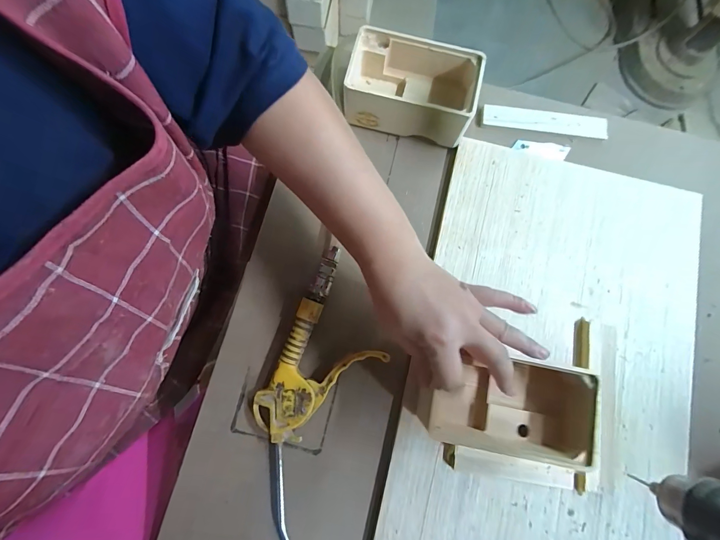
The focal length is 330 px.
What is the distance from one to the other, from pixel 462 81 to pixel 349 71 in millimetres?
123

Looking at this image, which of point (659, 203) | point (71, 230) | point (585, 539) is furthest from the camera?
point (659, 203)

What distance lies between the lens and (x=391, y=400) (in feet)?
1.005

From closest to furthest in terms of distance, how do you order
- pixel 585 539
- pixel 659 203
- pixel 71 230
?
pixel 71 230 → pixel 585 539 → pixel 659 203

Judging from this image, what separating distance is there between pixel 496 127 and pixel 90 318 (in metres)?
0.387

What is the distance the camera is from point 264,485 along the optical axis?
28.7cm

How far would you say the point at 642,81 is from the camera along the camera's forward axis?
82.9 cm

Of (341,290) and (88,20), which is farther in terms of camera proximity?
(341,290)

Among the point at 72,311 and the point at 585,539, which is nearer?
the point at 72,311

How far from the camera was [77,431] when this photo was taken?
0.523 feet

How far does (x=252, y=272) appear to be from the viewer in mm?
331

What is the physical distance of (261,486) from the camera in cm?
28.7

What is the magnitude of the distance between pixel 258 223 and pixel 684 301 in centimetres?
45.5

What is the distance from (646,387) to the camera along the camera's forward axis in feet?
1.007

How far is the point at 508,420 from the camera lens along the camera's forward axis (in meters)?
0.277

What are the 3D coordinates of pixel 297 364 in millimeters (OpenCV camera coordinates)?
(-57, 86, 297)

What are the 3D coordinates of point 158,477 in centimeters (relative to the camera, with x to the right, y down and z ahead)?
(-20.2, 20.8, 32.7)

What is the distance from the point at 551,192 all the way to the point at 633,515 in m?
0.301

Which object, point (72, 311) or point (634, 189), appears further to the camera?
point (634, 189)

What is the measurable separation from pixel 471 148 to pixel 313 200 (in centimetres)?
19.9

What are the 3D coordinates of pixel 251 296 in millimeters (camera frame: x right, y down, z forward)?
(-110, 27, 330)

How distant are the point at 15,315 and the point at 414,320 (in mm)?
197

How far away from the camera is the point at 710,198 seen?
34.6 cm
